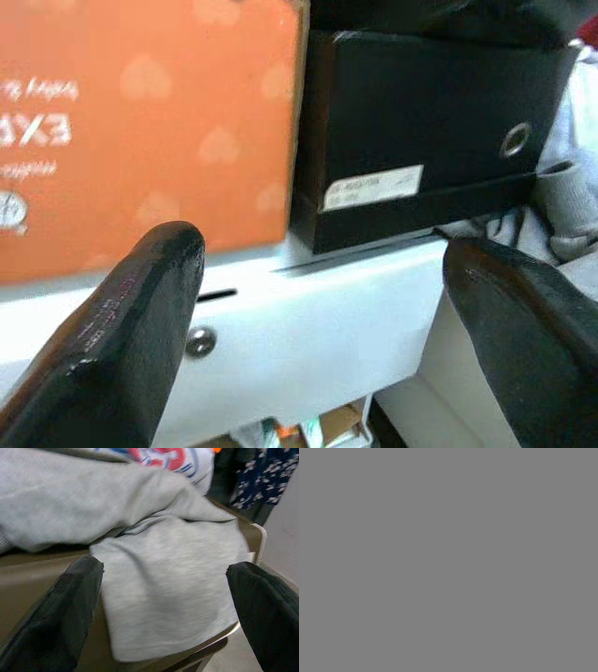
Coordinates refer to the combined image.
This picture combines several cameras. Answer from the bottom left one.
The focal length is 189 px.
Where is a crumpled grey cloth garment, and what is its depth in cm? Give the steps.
Pixel: (163, 588)
Edges: (124, 661), (124, 463)
Span in pixels = 661 - 463 = 198 px
Real span ≈ 20.4 cm
Distance from the camera = focal length · real span / span in pixels = 189 · 20.4 / 198 = 19.5 cm
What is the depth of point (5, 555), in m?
0.152
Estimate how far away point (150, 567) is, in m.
0.183
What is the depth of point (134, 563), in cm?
18.3
